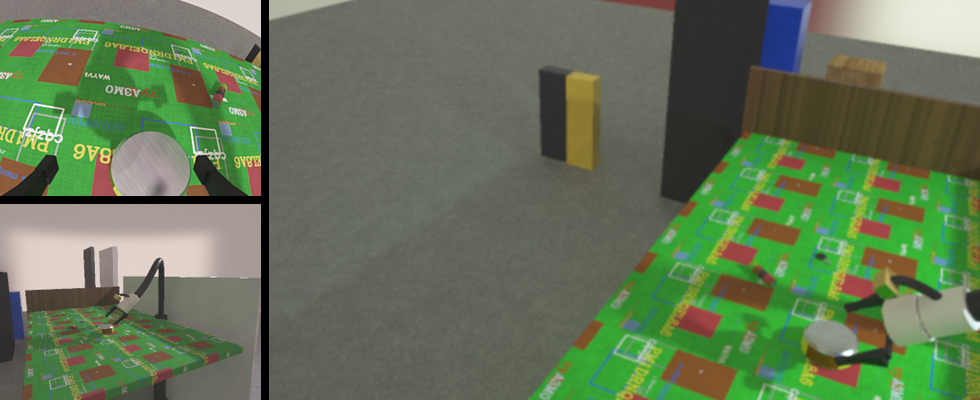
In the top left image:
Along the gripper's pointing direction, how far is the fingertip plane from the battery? 15.5 centimeters or so.
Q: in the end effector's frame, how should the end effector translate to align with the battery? You'd go 16.5 centimeters right and 2.2 centimeters up.
